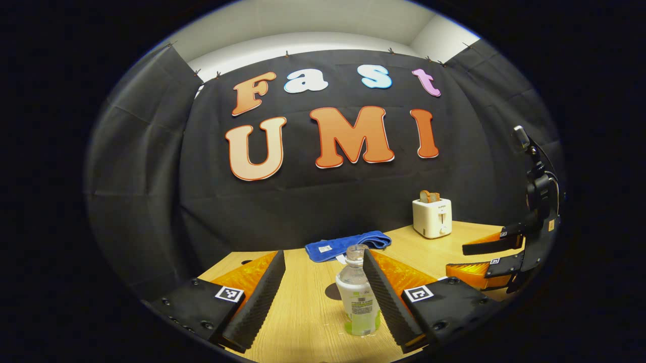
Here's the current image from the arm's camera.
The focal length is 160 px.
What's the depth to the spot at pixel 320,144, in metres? 0.657 metres
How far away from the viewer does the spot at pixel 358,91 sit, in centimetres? 68.3 centimetres
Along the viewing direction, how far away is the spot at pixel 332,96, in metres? 0.686 metres
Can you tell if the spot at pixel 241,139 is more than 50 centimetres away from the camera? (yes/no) yes
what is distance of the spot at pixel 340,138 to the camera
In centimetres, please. 66.3 centimetres
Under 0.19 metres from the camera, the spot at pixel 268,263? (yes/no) yes
